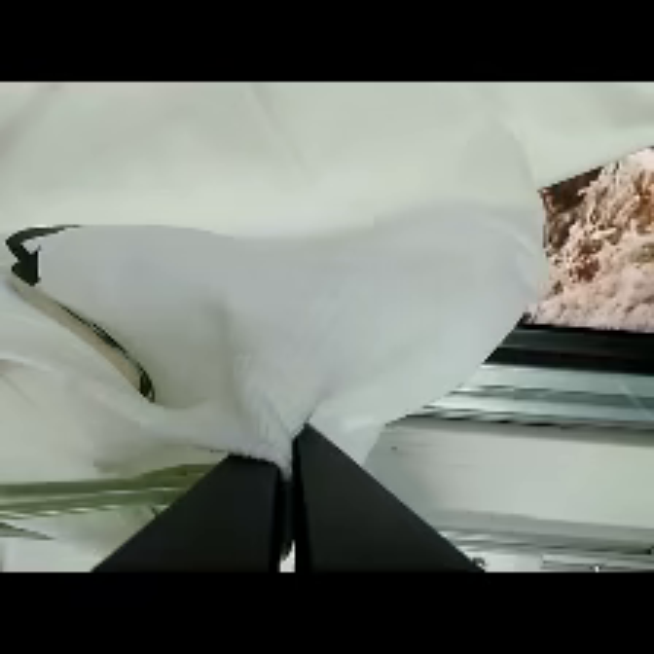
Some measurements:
**Question:** What's the camera's distance to the spot at pixel x=646, y=386 (centimeters)? Format: JSON
**Answer:** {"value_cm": 42.4}

**Question:** Need depth of the spot at pixel x=550, y=524 from the camera. Answer in centimeters. Format: JSON
**Answer:** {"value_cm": 46.3}

**Question:** What's the straight distance from the spot at pixel x=582, y=240 over to the spot at pixel x=646, y=386 (centimeters)? Format: JSON
**Answer:** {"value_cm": 10.9}

**Question:** Could you check if the spot at pixel x=506, y=454 is closer to the camera than 70 cm? Format: JSON
**Answer:** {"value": true}

**Question:** Quick one: depth of the spot at pixel x=626, y=529 (centimeters)? Format: JSON
**Answer:** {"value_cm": 46.2}

**Question:** distance from camera to the spot at pixel x=597, y=366 (centimeters)? Format: JSON
**Answer:** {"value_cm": 42.0}

